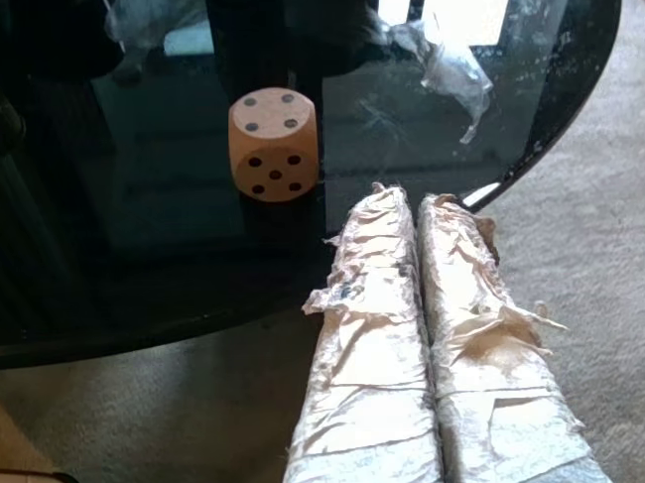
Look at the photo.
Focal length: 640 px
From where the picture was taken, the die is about 34.7cm away.
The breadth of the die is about 5.0cm.
